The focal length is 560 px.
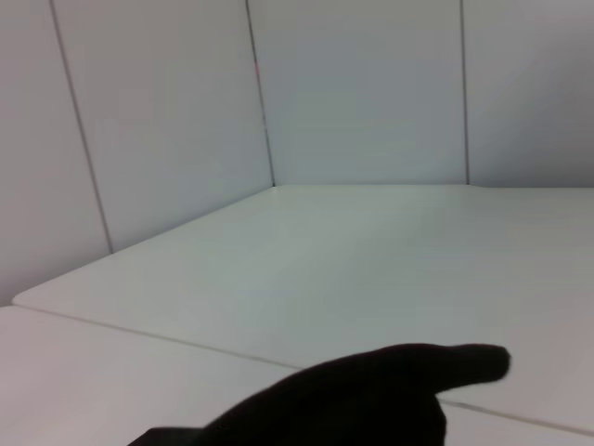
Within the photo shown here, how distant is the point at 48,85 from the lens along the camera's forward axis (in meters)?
0.796

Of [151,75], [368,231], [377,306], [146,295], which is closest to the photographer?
[377,306]

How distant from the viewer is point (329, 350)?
0.478 metres

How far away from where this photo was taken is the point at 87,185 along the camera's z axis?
2.794 feet

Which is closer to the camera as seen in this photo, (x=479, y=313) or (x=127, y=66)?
(x=479, y=313)

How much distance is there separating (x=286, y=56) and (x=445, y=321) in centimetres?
71.1

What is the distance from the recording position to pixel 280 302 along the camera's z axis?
0.595 metres

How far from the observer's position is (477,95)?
89.9cm

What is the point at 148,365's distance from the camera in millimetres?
500

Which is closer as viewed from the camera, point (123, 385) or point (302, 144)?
point (123, 385)

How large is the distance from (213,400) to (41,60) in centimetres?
58.6

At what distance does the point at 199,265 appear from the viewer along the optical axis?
0.757 meters

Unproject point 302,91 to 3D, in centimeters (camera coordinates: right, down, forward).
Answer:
(-0.1, -25.3, 107.1)

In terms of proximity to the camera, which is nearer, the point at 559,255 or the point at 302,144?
the point at 559,255

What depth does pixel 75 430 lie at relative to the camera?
16.40 inches

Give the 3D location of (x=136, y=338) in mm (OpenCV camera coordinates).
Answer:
(-164, 113, 560)

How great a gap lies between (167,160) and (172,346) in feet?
1.636

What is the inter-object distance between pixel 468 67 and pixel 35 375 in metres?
0.738

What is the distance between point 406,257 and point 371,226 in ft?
0.514

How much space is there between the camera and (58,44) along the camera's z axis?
2.640 ft

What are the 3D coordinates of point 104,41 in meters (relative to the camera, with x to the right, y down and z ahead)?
(-0.299, -0.276, 0.856)

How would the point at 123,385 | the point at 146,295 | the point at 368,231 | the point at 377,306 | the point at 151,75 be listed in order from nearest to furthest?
the point at 123,385 → the point at 377,306 → the point at 146,295 → the point at 368,231 → the point at 151,75

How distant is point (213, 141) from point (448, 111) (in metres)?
0.420
